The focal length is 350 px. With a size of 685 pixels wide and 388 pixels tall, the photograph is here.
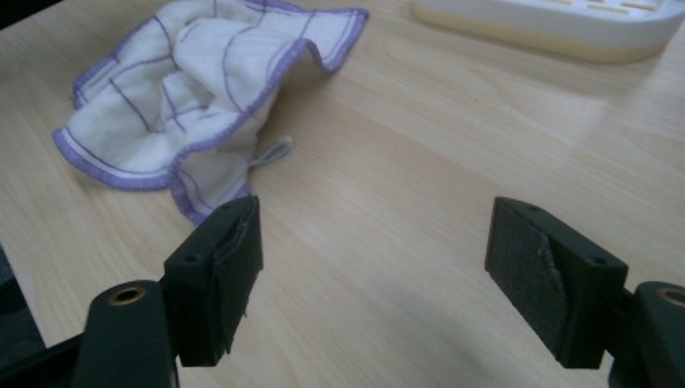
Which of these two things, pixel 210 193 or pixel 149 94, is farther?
pixel 149 94

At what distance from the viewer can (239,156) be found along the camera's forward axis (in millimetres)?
183

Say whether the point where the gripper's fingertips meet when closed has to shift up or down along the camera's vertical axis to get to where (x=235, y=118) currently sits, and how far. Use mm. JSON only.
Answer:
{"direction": "up", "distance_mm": 42}

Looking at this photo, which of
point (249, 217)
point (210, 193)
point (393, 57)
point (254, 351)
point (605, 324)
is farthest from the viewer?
point (393, 57)

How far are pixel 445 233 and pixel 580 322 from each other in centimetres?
8.9

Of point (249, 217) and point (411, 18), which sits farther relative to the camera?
point (411, 18)

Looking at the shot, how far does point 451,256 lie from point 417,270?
1.6cm

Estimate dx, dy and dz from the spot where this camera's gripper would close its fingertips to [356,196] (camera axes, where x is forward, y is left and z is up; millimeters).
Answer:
(63, 2, 5)

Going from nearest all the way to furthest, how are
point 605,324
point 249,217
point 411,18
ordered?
point 605,324 < point 249,217 < point 411,18

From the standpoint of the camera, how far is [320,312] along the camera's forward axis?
0.14m

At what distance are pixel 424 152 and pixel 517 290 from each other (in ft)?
0.35

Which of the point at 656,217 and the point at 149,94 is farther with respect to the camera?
the point at 149,94

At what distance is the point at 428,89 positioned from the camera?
8.38 inches

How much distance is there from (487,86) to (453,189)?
7.9 centimetres

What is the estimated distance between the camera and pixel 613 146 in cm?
17.0

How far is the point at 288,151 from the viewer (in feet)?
0.66

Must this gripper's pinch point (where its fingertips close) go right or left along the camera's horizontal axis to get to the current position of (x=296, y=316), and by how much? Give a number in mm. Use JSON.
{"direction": "left", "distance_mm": 28}

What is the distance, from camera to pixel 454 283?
0.468 feet

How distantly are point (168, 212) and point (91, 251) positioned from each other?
0.04 meters

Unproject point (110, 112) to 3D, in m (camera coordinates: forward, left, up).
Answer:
(0.204, 0.135, 0.048)

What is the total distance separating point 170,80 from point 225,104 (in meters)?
0.05

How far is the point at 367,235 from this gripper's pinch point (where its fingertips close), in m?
0.05

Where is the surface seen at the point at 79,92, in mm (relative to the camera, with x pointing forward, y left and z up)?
(254, 191, 73)

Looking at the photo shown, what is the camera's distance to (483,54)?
0.739ft

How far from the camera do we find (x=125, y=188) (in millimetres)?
202

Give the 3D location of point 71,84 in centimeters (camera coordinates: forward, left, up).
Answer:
(28.0, 21.7, 8.8)

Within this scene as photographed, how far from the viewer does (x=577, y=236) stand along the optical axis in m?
0.07
